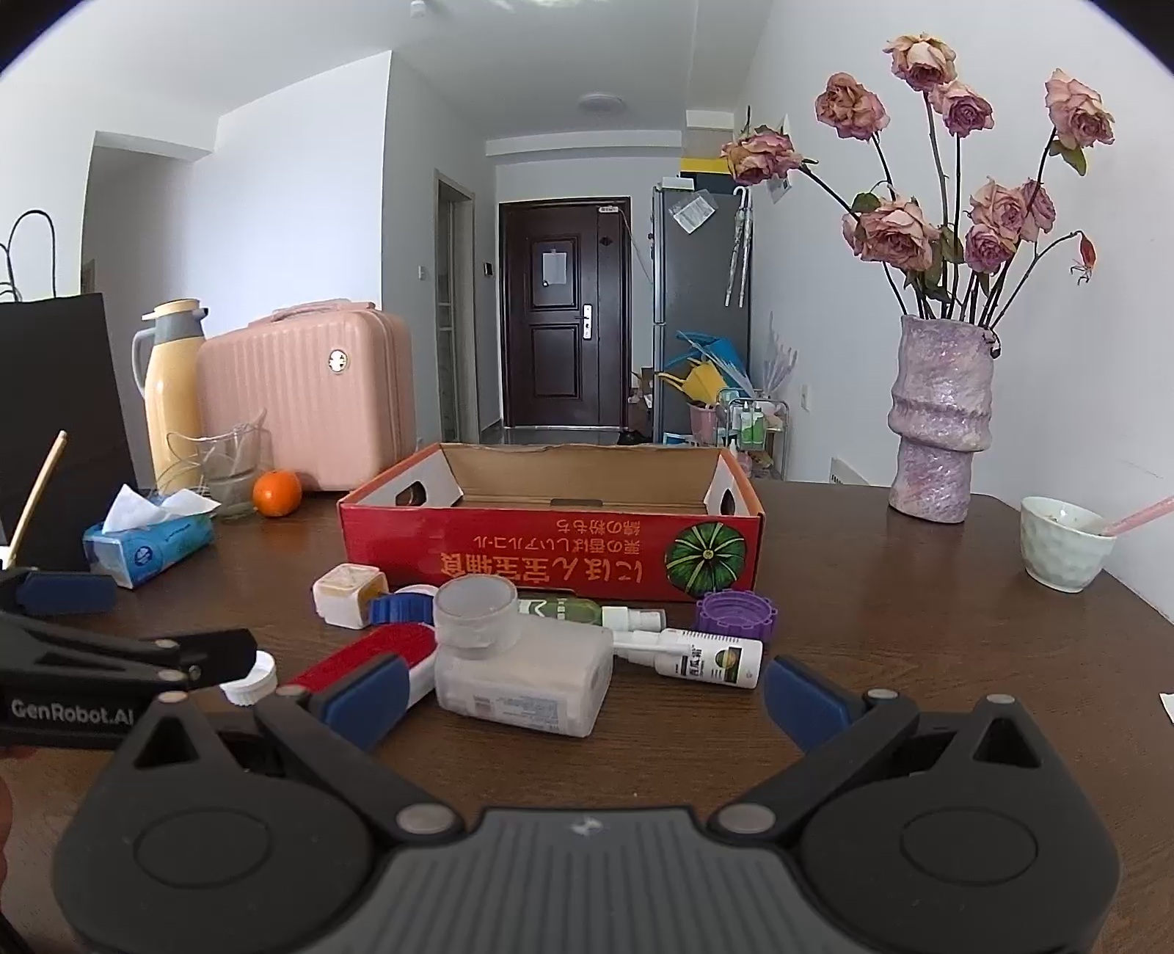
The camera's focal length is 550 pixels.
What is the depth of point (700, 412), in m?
2.69
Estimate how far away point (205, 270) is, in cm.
255.1
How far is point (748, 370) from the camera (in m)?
2.92
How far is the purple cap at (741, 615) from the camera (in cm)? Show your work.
True size ≈ 5.4 cm
Opposite edges: (696, 605), (775, 623)
Apparent size = √((775 - 696)² + (623 - 605)²) = 81 px
Distance from the camera = focal length · true size / apparent size = 550 · 5.4 / 81 = 36.7 cm
